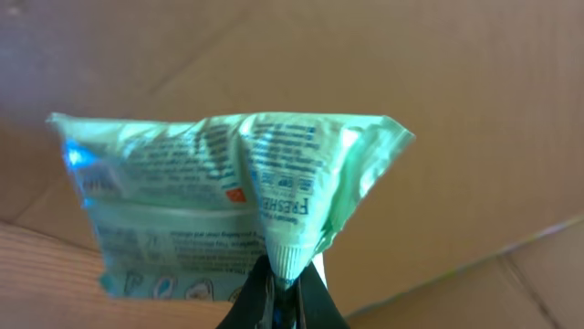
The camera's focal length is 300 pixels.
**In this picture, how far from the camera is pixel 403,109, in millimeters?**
314mm

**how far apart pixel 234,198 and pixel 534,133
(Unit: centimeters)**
42.8cm

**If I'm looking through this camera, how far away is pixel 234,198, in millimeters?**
103mm

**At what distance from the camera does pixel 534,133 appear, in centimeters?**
37.2cm

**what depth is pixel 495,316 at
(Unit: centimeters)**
55.4cm

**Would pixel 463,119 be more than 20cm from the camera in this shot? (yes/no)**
yes

